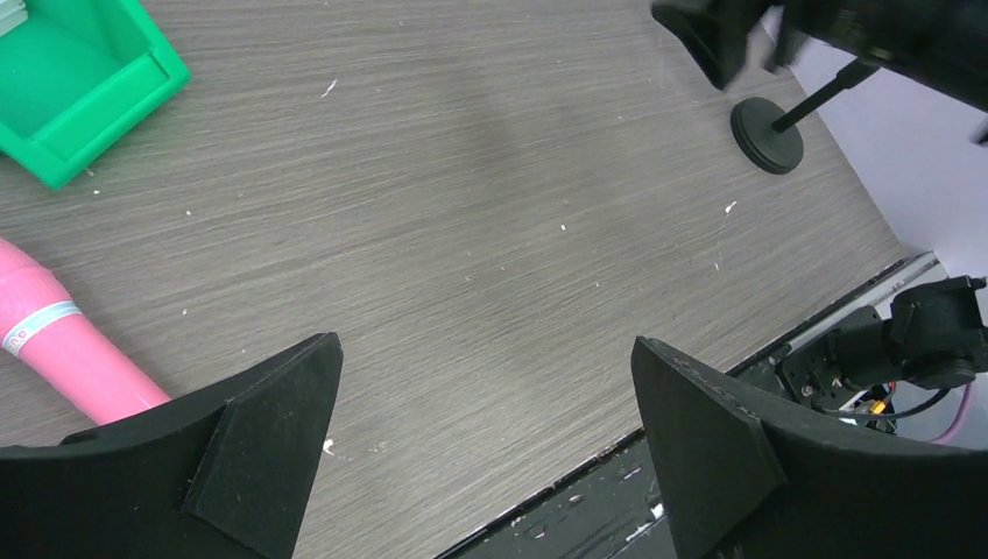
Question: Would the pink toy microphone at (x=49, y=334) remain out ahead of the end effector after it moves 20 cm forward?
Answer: no

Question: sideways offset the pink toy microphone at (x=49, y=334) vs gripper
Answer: 23.6 cm left

